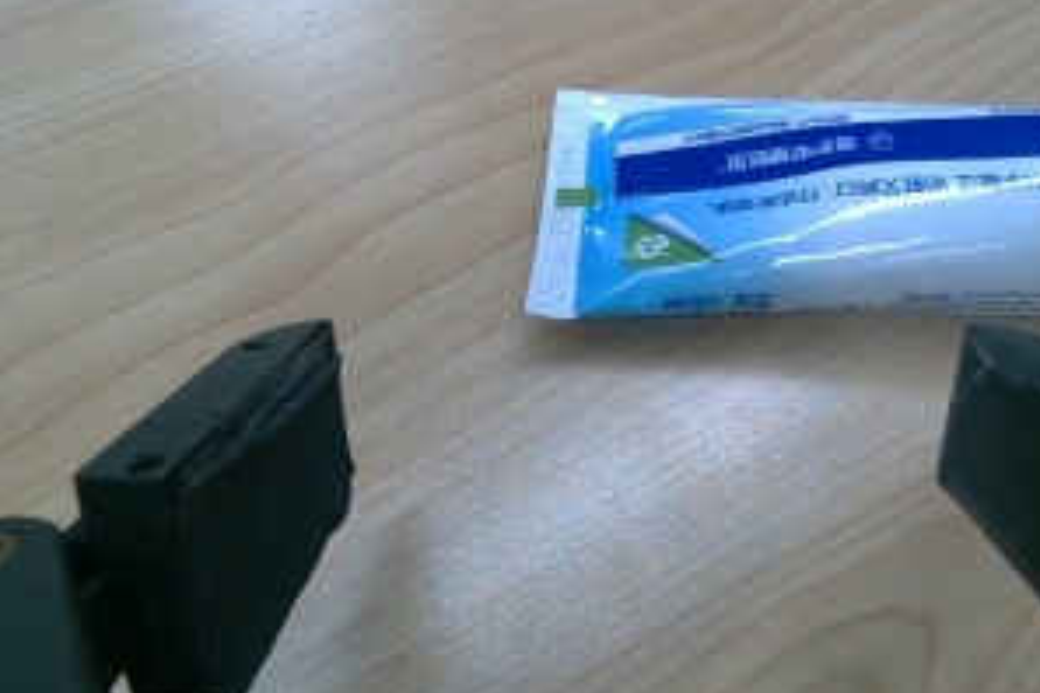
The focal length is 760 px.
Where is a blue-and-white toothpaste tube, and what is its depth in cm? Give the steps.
Pixel: (737, 208)
Edge pixels: (934, 308), (935, 105)
Apparent size = √((935 − 934)² + (308 − 105)²) = 203 px
Physical size ≈ 3.8 cm
Distance = focal length × physical size / apparent size = 760 × 3.8 / 203 = 14.2 cm
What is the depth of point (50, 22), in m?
0.179
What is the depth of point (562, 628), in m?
0.117
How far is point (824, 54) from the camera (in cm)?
18.5
